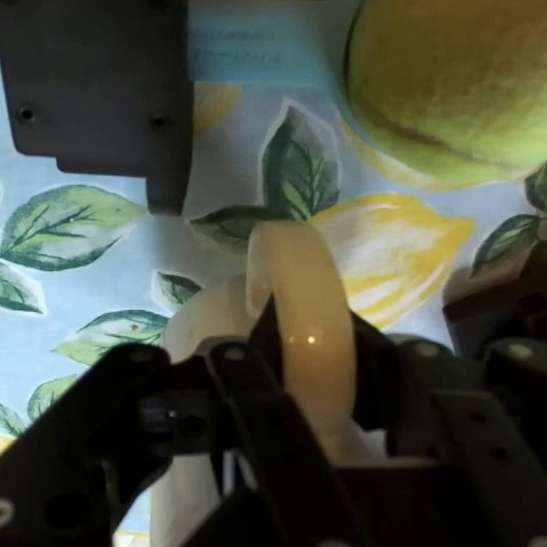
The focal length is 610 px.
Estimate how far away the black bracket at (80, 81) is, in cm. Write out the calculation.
Real span ≈ 4.8 cm
Edges: (3, 81), (190, 81)
Span in the image = 190 - 3 = 187 px
Distance from the camera = focal length × real span / span in the image = 610 × 4.8 / 187 = 15.7 cm
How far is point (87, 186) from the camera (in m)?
0.23
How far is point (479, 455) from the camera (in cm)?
8.9
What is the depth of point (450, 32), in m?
0.14
